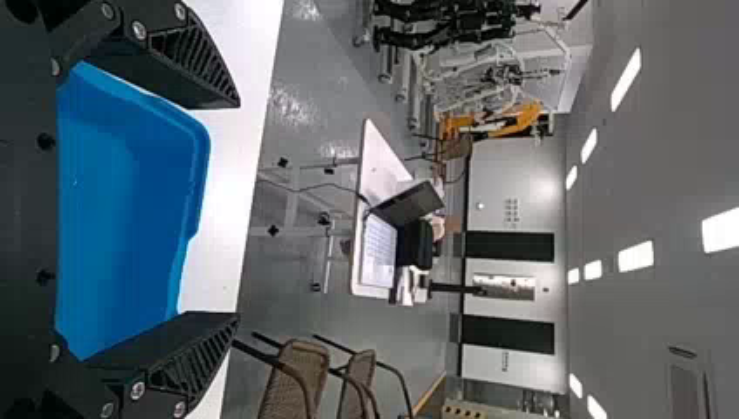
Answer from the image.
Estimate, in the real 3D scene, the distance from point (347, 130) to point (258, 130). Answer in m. Looks like 2.33 m.
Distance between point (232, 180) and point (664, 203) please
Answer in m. Close to 4.57 m.
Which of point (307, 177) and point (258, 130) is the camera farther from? Point (307, 177) is further.
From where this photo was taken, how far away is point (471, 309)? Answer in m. Looks like 9.53 m.
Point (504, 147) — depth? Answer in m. About 8.97 m.
